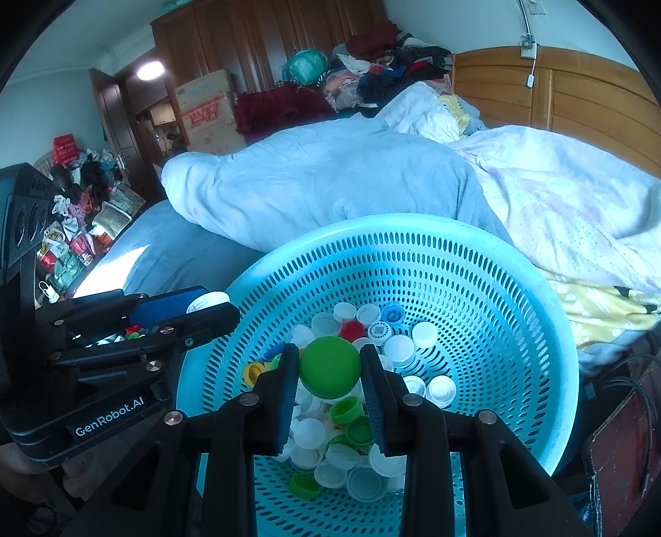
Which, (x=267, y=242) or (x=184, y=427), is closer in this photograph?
(x=184, y=427)

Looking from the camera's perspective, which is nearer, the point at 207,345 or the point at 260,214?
the point at 207,345

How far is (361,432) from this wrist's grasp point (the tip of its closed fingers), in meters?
0.126

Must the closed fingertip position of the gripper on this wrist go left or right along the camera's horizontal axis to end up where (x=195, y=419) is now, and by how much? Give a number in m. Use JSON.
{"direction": "left", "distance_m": 0.045}

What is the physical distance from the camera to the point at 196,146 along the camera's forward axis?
56.10 inches

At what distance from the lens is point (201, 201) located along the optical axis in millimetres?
765

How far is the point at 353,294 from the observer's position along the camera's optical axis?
34.9cm

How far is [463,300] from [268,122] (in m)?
1.577

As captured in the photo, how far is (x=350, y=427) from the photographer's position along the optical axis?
20.8 cm

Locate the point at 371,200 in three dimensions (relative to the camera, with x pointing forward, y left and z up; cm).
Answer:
(39.6, -7.2, 13.9)

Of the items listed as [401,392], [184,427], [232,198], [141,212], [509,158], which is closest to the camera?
[184,427]

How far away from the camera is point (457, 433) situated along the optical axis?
0.203 ft

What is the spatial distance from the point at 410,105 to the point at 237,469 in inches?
52.53

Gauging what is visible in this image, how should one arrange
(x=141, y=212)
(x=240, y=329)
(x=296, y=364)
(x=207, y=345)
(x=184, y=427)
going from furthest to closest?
(x=141, y=212), (x=240, y=329), (x=207, y=345), (x=296, y=364), (x=184, y=427)

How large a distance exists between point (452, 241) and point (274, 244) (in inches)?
14.58

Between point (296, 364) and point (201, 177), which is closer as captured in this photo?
point (296, 364)

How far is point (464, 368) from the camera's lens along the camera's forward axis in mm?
247

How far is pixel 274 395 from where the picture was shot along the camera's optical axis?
0.277ft

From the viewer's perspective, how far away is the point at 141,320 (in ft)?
0.409

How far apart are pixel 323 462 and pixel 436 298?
0.756 ft

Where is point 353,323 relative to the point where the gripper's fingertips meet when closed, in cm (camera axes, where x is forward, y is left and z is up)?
(19.7, -3.2, -1.3)

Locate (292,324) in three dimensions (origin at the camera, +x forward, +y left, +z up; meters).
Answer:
(0.334, 0.046, -0.052)

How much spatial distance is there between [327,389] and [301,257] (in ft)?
0.790

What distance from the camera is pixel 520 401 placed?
0.523ft

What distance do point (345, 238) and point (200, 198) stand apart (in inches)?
28.21

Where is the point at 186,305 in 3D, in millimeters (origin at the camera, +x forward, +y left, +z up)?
(145, 89, -13)

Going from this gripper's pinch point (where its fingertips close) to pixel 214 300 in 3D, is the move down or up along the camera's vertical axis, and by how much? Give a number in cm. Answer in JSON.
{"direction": "up", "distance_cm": 2.7}
